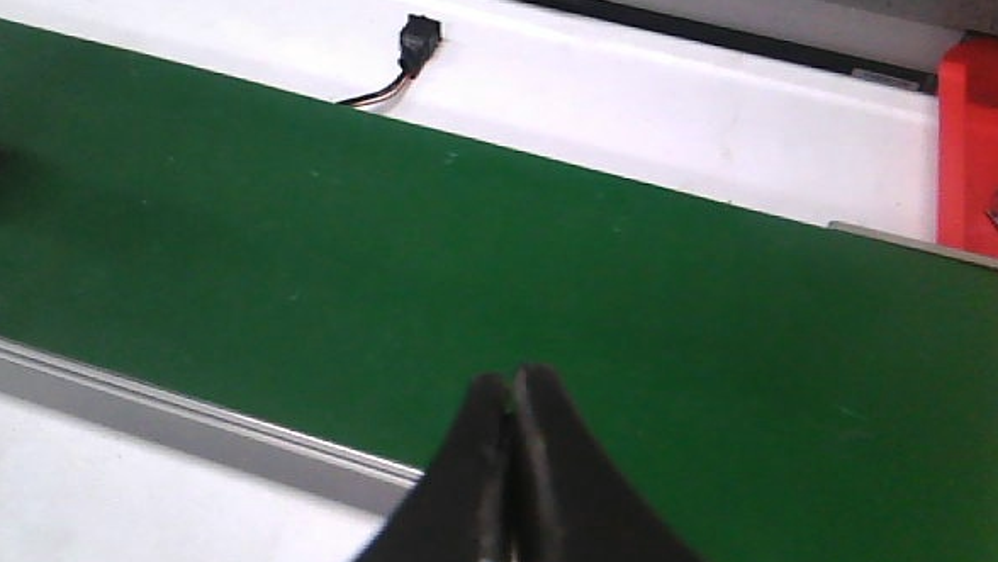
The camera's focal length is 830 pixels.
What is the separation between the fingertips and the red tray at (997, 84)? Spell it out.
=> forty-five centimetres
